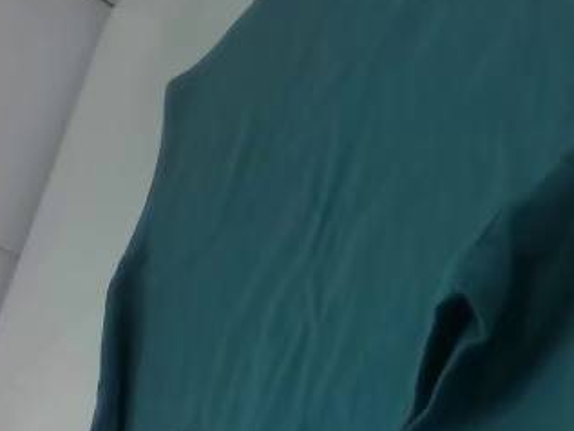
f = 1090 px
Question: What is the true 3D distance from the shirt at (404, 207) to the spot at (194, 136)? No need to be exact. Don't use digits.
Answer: three hundred sixty-seven millimetres

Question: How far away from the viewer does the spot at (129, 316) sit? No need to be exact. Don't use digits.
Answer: seven hundred twenty-one millimetres

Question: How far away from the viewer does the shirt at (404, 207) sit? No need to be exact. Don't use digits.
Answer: four hundred sixty-seven millimetres

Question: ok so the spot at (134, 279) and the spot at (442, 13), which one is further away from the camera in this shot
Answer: the spot at (134, 279)

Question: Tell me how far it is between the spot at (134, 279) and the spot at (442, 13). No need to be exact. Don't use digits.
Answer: three hundred fifteen millimetres

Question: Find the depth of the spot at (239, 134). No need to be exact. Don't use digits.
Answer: seven hundred twenty-four millimetres

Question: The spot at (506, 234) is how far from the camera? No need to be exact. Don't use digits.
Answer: three hundred sixty-three millimetres

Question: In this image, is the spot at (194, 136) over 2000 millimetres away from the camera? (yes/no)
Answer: no

